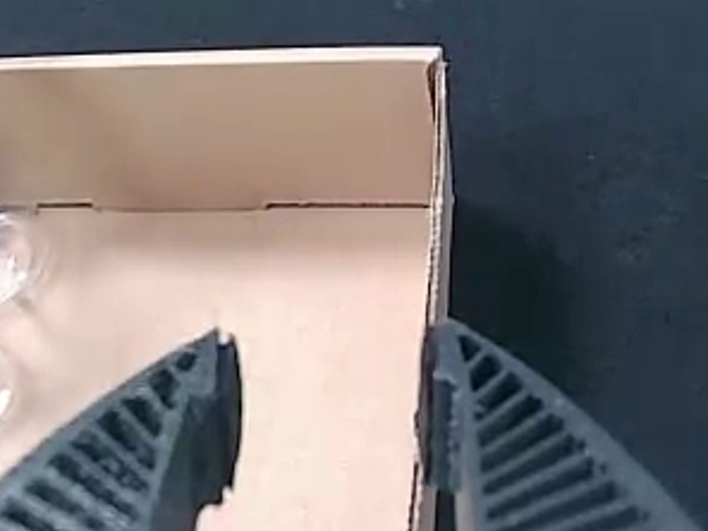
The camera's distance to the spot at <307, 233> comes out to 33.5 centimetres.
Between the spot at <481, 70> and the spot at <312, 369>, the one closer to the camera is the spot at <312, 369>.
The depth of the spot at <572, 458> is 10.7 centimetres.
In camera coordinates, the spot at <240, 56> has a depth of 29.7 centimetres.
